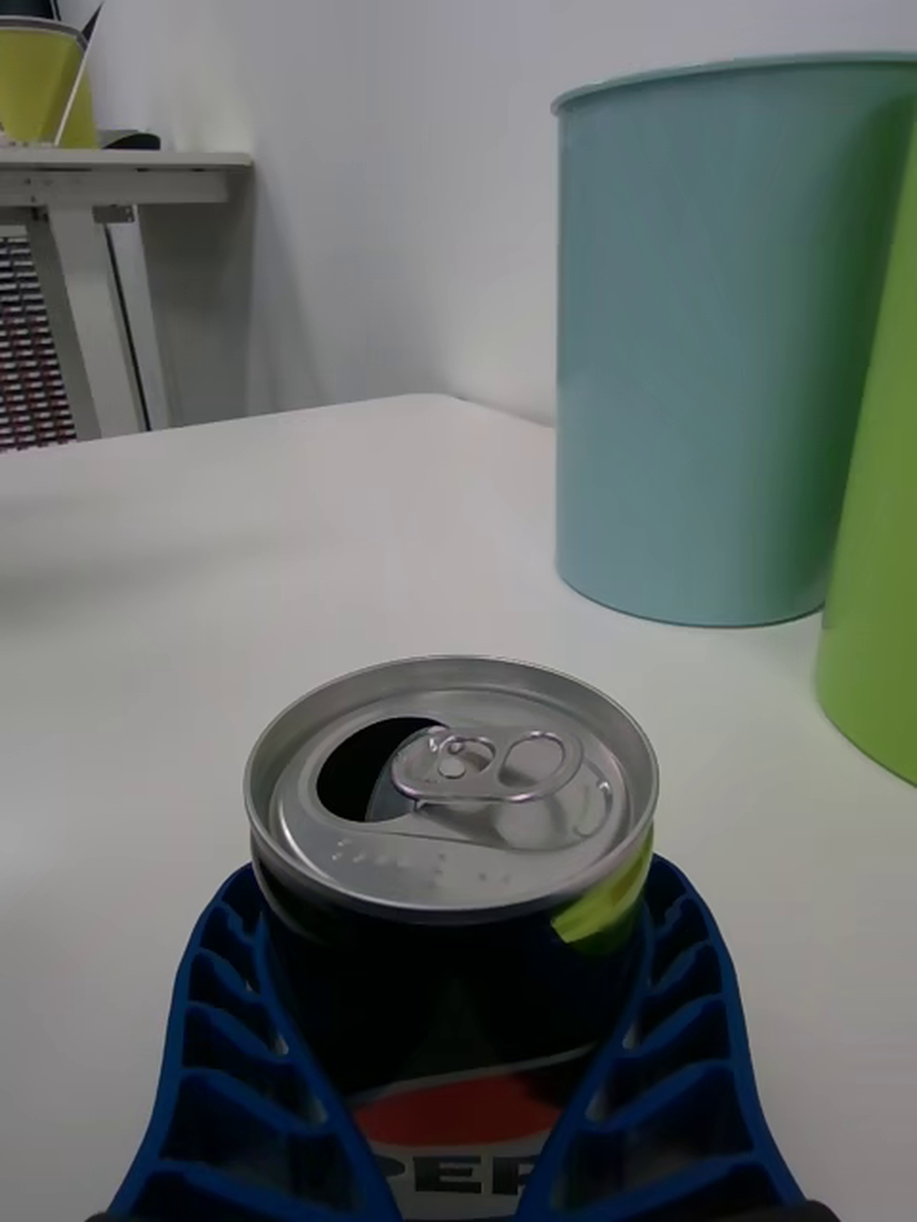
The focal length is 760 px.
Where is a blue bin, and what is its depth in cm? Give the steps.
Pixel: (721, 281)
Edge pixels: (736, 64), (738, 625)
Size in the image = √((738 - 736)² + (625 - 64)²) = 561 px
Physical size ≈ 21.7 cm
Depth = focal length · physical size / size in the image = 760 · 21.7 / 561 = 29.4 cm
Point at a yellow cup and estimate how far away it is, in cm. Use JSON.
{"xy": [37, 69], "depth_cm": 138.3}
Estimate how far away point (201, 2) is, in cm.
131.3
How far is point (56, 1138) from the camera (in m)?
0.158
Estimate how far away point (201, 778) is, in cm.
26.5
